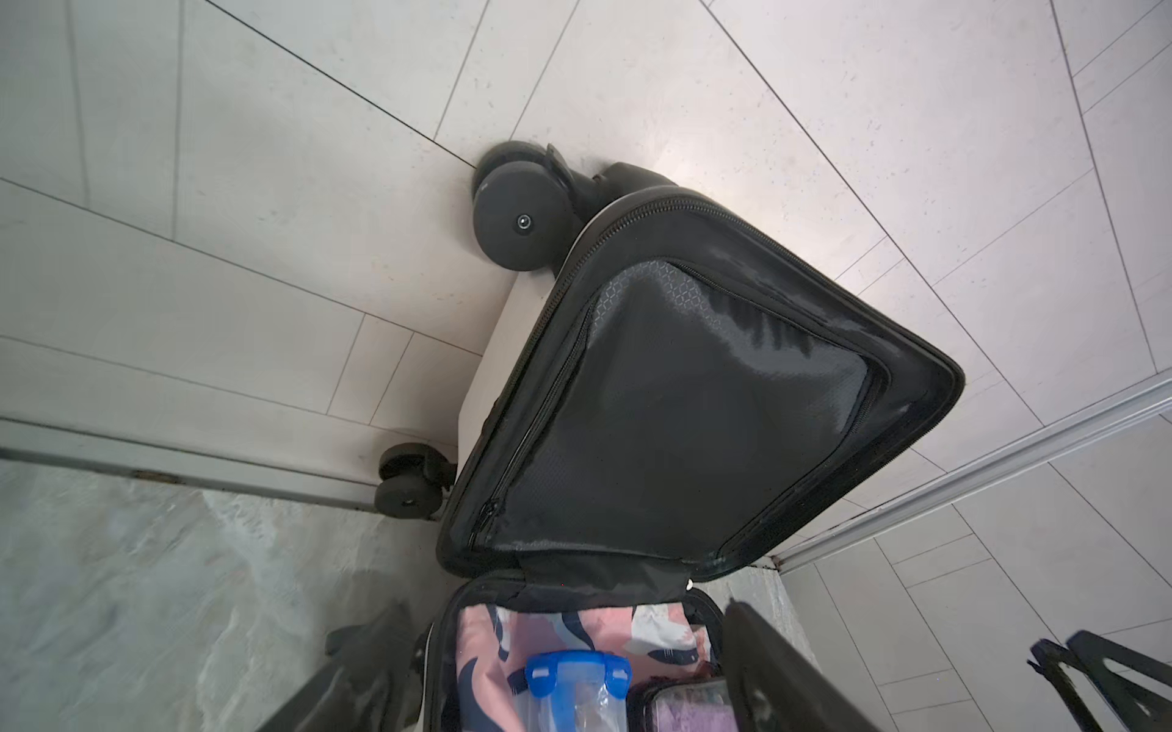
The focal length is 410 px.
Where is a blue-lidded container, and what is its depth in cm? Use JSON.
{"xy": [580, 682], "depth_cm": 32.4}
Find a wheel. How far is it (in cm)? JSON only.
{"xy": [522, 211], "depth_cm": 23.5}
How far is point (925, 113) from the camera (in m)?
0.282
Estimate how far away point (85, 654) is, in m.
0.261
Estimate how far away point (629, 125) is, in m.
0.255
